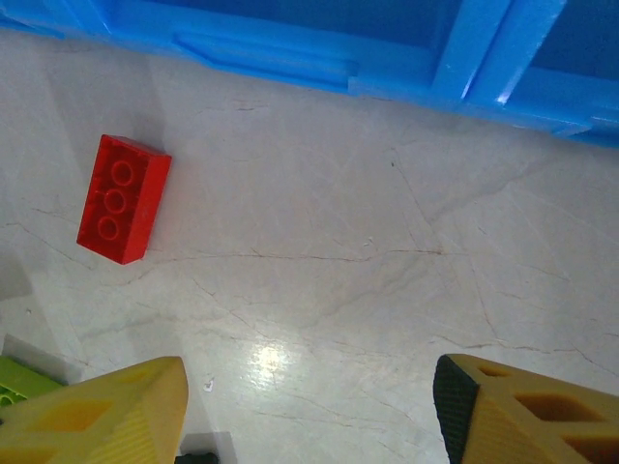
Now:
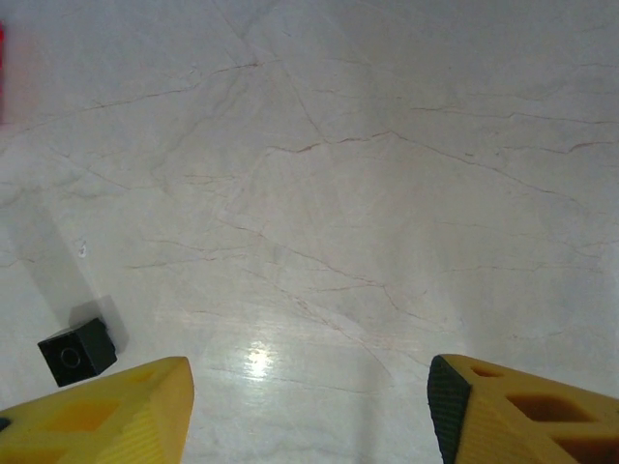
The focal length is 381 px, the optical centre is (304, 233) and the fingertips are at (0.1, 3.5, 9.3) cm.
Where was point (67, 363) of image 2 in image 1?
out of view
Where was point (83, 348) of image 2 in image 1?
out of view
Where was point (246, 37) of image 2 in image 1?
[434, 223]
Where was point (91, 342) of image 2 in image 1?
out of view
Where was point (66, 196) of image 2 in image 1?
[202, 331]
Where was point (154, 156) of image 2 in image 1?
[306, 315]
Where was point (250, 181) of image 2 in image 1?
[406, 362]
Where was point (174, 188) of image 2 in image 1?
[321, 351]
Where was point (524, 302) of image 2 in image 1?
out of view
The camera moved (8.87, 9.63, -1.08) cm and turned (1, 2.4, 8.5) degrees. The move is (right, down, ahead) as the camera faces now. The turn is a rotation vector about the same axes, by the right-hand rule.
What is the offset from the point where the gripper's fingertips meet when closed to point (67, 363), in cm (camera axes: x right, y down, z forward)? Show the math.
In image 1: out of view, so can't triangulate
Depth by eye: about 23.5 cm
Right of the camera: about -14.8 cm
Down from the camera: about 8.1 cm
Offset = (right, down, depth) - fingertips = (-14.8, 8.1, 23.5) - (0.1, 3.5, 9.3) = (-14.9, 4.6, 14.2) cm
Between the fingers? no
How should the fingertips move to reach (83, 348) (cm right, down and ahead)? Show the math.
In image 1: out of view, so can't triangulate
Depth by eye: about 22.8 cm
Right of the camera: about -13.4 cm
Down from the camera: about 7.0 cm
Offset = (right, down, depth) - fingertips = (-13.4, 7.0, 22.8) - (0.1, 3.5, 9.3) = (-13.5, 3.5, 13.5) cm
Between the fingers? no
